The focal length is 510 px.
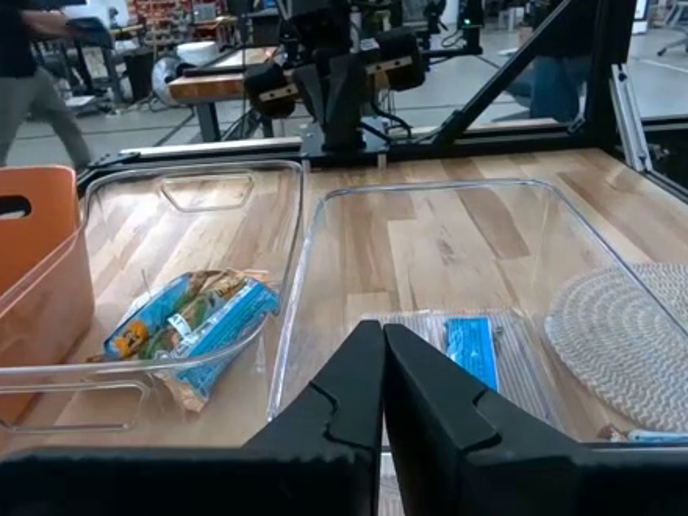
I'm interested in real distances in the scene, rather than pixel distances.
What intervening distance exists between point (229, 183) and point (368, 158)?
0.673ft

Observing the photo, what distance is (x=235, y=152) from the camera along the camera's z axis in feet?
2.724

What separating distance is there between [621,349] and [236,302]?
10.70 inches

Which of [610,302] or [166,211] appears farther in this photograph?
[166,211]

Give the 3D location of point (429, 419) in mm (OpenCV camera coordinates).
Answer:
(12, 22, 70)

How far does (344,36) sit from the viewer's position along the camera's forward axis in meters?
0.534

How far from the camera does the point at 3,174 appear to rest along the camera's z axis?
0.410 metres

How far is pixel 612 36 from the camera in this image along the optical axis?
68.7cm

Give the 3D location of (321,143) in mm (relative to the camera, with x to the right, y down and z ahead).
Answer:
(-35, -175, 775)

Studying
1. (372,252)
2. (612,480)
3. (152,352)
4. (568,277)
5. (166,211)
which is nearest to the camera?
(612,480)

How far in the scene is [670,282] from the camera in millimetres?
406

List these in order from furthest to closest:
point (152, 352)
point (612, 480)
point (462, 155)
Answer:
point (462, 155) → point (152, 352) → point (612, 480)

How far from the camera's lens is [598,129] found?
0.735 m

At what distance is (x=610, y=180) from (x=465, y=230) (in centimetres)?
23.8

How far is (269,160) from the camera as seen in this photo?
774mm

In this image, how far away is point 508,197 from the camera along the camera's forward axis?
59.8 centimetres

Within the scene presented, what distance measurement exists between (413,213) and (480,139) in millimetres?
264

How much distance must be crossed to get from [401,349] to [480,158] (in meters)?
0.698

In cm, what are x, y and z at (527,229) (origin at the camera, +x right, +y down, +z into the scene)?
(18.8, -3.0, 51.9)

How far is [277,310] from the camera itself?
0.406 m

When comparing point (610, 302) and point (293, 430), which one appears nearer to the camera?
point (293, 430)

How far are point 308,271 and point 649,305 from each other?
28.0cm

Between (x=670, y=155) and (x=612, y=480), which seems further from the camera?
(x=670, y=155)
